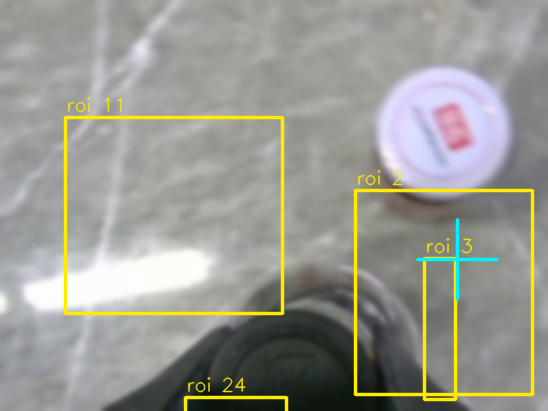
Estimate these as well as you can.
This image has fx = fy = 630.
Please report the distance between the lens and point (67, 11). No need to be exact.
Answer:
Roughly 42 cm.
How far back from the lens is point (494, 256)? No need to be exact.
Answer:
Roughly 37 cm.
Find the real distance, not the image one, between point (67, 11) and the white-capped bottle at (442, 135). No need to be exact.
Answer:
Roughly 26 cm.
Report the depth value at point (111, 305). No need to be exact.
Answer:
Roughly 39 cm.
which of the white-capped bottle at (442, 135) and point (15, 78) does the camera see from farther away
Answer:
Point (15, 78).
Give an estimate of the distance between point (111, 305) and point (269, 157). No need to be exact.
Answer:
Roughly 13 cm.
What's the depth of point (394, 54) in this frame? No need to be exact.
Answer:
Roughly 39 cm.
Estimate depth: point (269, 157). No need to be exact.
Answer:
Roughly 39 cm.
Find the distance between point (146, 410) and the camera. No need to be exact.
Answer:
Roughly 9 cm.
